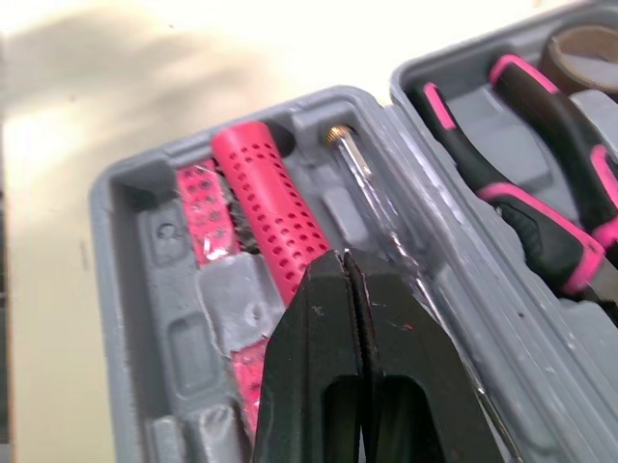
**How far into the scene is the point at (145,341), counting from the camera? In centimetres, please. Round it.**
12 centimetres

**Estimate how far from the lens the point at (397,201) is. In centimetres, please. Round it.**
13 centimetres

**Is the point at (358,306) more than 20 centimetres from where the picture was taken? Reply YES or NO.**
NO

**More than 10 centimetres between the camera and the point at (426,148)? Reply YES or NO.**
YES

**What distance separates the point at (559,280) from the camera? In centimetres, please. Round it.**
11 centimetres

